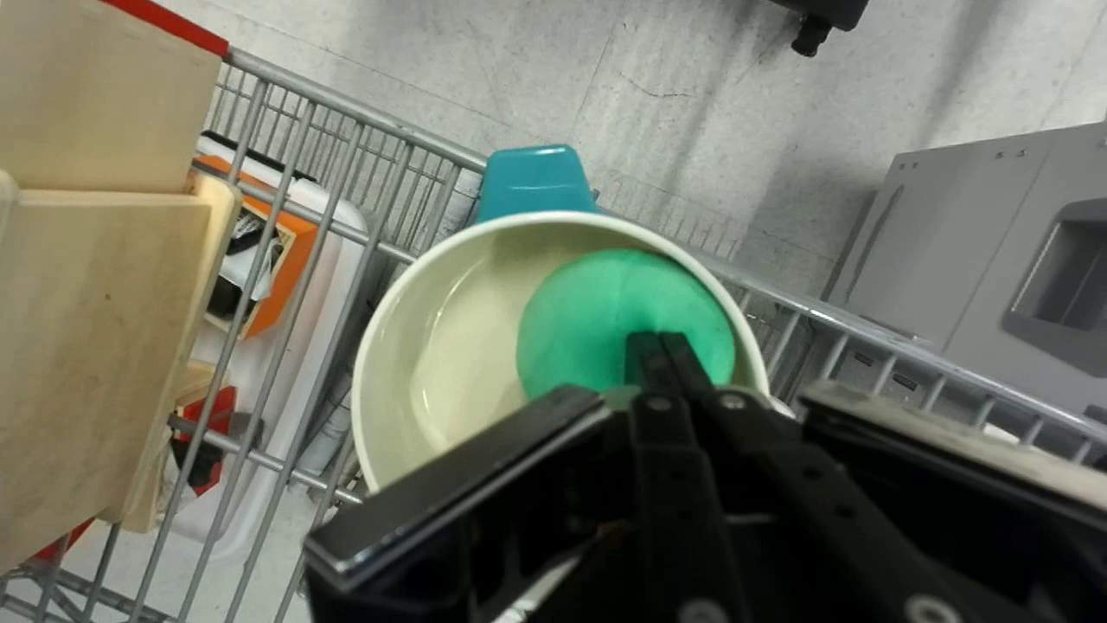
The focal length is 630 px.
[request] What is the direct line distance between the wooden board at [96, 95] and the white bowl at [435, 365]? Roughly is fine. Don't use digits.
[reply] five inches
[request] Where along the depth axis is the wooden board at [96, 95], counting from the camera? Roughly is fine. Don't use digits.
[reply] seven inches
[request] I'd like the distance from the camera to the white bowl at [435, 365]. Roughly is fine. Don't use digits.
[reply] eight inches
